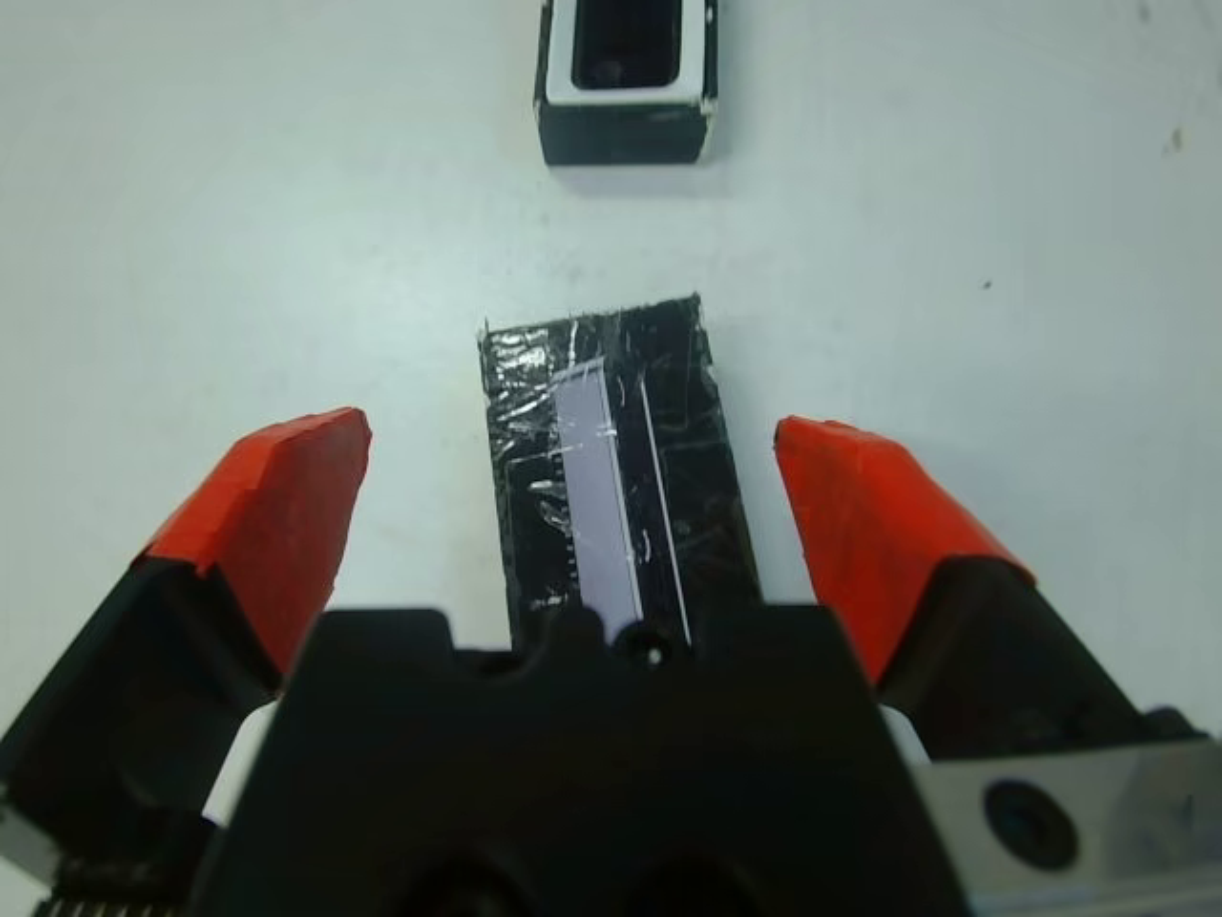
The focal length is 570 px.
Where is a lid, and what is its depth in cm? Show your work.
Position in the image: (606, 449)
Opposite edges: (496, 501), (733, 462)
Span in pixels = sqrt((733 - 496)**2 + (501 - 462)**2) = 240 px
Real span ~ 5.6 cm
Depth = focal length * real span / span in pixels = 570 * 5.6 / 240 = 13.3 cm
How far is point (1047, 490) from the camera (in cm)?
14.3
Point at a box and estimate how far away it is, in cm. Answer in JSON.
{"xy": [627, 79], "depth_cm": 15.4}
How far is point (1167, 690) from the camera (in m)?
0.13
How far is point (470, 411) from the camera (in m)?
0.17
